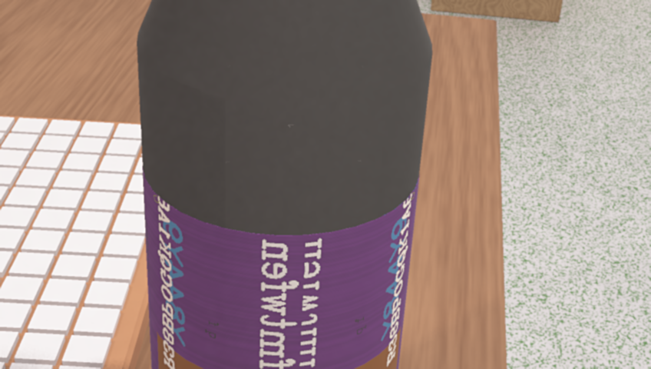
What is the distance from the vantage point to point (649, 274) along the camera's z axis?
181.0 centimetres

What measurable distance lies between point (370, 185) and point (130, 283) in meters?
0.232

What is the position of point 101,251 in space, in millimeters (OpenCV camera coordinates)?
(-105, 31, 479)

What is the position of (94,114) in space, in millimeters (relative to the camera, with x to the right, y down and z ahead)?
(-142, -43, 630)

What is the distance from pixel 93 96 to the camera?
65.3 centimetres

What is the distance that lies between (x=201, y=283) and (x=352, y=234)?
4.1cm

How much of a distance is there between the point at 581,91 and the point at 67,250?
7.046ft

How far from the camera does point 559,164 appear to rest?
7.049ft

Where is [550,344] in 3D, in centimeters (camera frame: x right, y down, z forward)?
(35.7, 25.3, 162.8)

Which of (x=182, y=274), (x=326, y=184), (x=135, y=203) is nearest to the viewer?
(x=326, y=184)

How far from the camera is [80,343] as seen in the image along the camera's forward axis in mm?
417

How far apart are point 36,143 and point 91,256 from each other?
0.119 meters

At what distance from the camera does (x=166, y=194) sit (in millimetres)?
259

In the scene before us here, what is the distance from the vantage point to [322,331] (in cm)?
26.8

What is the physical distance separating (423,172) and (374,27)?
1.164 ft

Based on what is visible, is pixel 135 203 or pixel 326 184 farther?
pixel 135 203

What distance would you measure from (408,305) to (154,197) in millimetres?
234

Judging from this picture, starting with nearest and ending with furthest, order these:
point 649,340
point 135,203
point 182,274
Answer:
point 182,274, point 135,203, point 649,340

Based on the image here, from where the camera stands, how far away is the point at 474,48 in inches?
29.62

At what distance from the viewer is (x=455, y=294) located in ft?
1.599

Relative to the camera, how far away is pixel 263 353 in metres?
0.269

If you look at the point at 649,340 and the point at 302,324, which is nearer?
the point at 302,324

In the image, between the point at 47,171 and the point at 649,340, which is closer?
the point at 47,171
